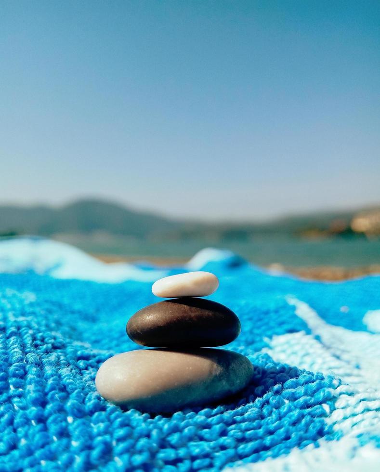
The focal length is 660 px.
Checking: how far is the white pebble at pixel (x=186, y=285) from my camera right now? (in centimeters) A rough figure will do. About 19 centimeters from the camera.
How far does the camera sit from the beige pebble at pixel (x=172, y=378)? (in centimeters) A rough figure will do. Roughly 18 centimeters from the viewpoint.
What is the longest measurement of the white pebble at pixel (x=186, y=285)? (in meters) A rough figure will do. That's around 0.02 meters.
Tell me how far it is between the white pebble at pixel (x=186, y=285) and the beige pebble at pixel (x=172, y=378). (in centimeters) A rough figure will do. ~3 centimeters
